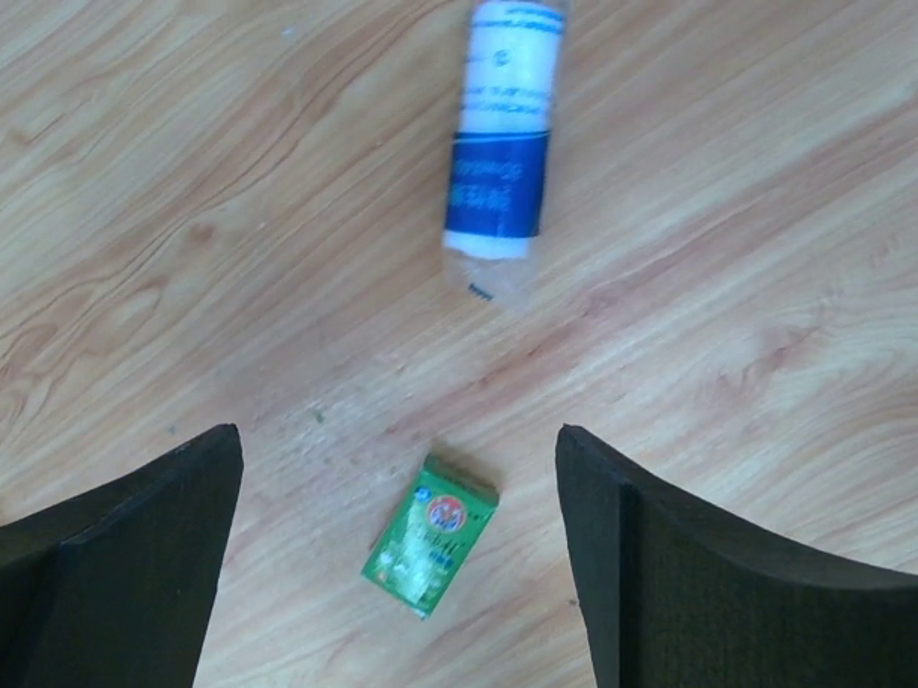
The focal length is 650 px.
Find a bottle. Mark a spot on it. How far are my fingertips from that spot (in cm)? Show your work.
Where the fingertips would meet: at (397, 443), depth ≈ 14.9 cm
Bottle: at (515, 29), depth ≈ 20.2 cm
Ahead = object depth − fingertip depth = 20.2 − 14.9 = 5.3 cm
Right of the fingertips ≈ 3.5 cm
Down from the fingertips ≈ -12.2 cm
Distance = √(ahead² + right² + down²) = √(5.3² + 3.5² + (-12.2)²) = 13.8 cm
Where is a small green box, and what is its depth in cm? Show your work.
Position in the image: (431, 535)
Opposite edges: (395, 595), (465, 477)
Span in the image = √((465 − 395)² + (595 − 477)²) = 137 px
Real span ≈ 5.8 cm
Distance from the camera = focal length × real span ÷ span in the image = 650 × 5.8 ÷ 137 = 27.5 cm
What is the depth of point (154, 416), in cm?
28.2
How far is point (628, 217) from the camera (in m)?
0.24
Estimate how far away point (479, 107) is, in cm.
21.0
